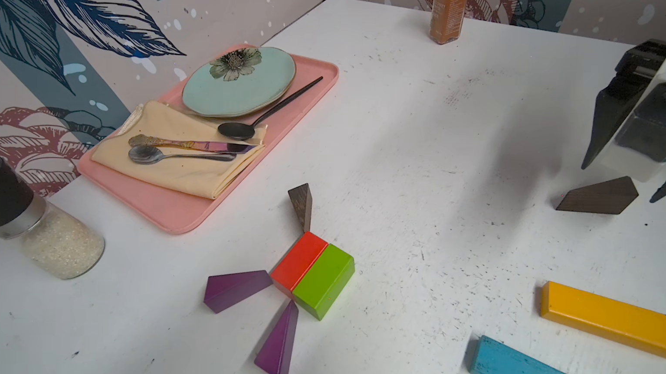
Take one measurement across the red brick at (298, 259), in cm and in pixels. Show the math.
Actual span ≈ 6.2 cm
Edges: (279, 289), (315, 235)
Apparent span = sqrt((315 - 279)^2 + (289 - 235)^2) = 65 px
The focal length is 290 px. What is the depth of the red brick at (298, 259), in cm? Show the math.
Depth = focal length * actual span / apparent span = 290 * 6.2 / 65 = 27.7 cm
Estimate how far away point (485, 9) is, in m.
0.603
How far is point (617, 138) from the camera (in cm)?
19.3
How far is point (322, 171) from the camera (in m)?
0.395
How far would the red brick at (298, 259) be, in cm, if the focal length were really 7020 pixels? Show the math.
Depth = focal length * actual span / apparent span = 7020 * 6.2 / 65 = 669.6 cm
